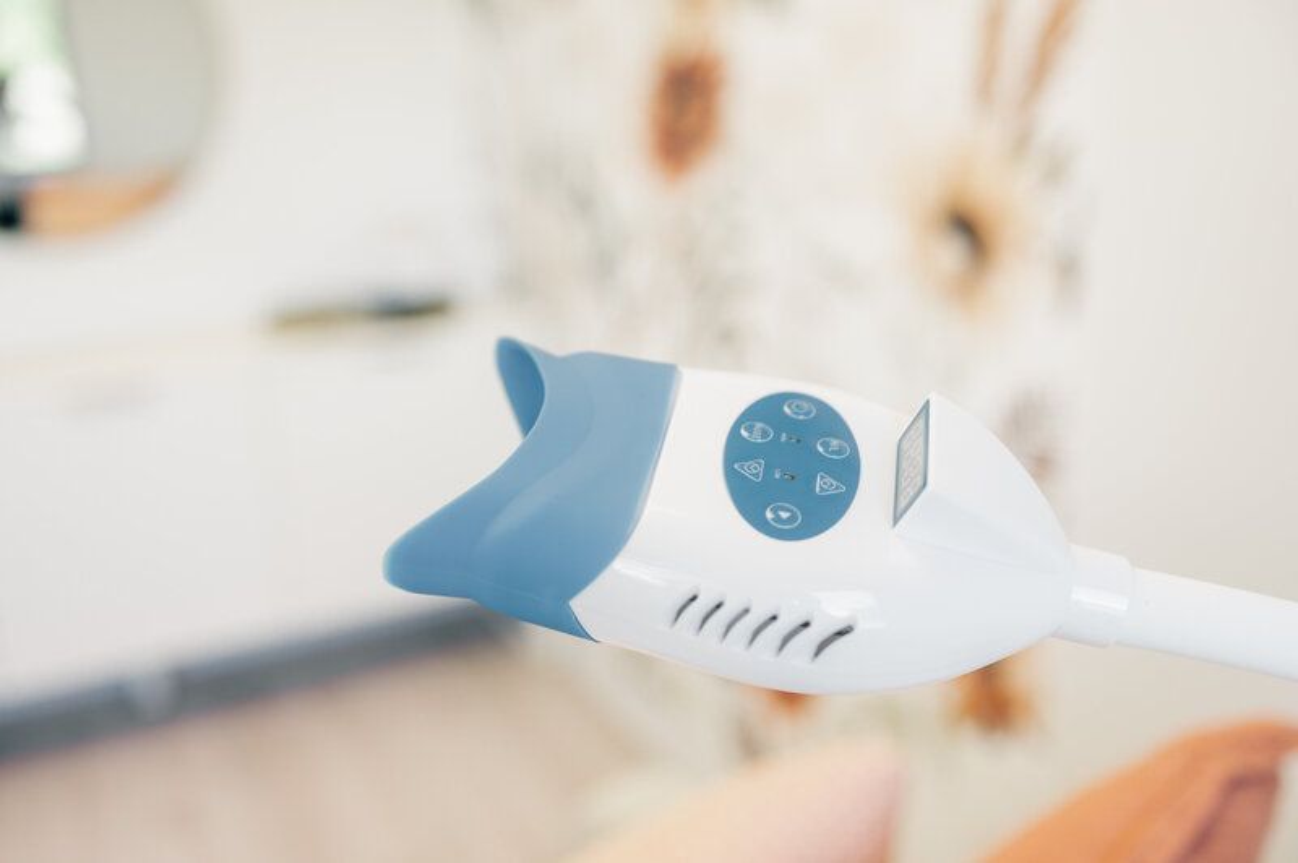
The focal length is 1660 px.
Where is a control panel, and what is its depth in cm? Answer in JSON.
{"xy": [790, 466], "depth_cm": 48.6}
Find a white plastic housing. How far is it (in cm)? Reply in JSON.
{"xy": [839, 575], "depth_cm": 47.1}
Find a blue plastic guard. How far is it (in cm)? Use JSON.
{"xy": [547, 489], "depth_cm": 47.1}
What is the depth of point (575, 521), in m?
0.47
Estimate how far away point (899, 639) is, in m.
0.47
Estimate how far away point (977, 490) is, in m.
0.48
